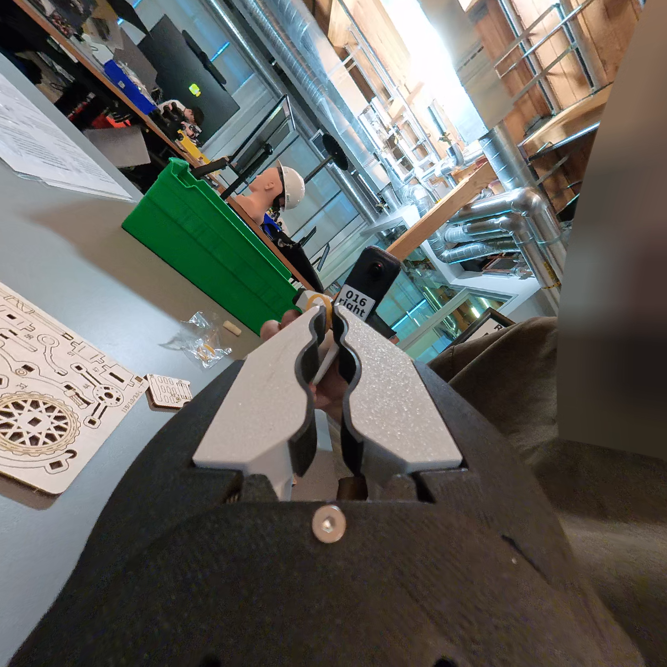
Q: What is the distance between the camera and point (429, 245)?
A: 425.9 centimetres
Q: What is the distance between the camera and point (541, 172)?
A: 269.0 centimetres
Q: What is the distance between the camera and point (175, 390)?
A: 21.1 centimetres
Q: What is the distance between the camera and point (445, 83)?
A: 216.8 centimetres
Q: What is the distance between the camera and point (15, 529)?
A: 9.8 centimetres
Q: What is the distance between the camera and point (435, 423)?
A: 7.3 centimetres
